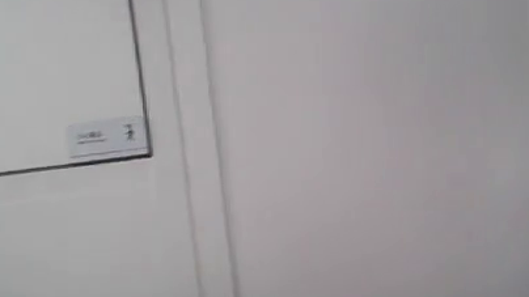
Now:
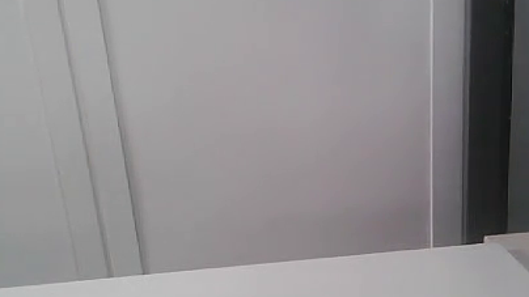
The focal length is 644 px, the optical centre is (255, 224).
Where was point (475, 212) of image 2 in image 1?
out of view
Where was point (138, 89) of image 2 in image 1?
[253, 254]
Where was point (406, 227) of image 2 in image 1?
out of view
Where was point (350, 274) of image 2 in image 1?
out of view
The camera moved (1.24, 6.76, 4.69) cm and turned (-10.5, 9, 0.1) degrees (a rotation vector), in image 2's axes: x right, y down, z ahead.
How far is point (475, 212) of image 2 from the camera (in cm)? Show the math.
In image 1: out of view, so can't triangulate
Estimated depth ≈ 114.9 cm
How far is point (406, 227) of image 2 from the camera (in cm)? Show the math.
In image 1: out of view, so can't triangulate
Estimated depth ≈ 116.4 cm
